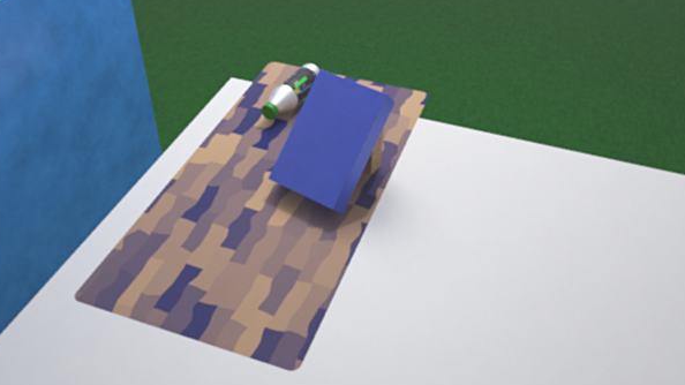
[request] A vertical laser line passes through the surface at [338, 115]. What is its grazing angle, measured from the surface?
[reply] about 48°
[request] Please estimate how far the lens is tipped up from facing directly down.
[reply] about 49°
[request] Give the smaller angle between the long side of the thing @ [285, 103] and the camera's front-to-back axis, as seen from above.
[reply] about 29°
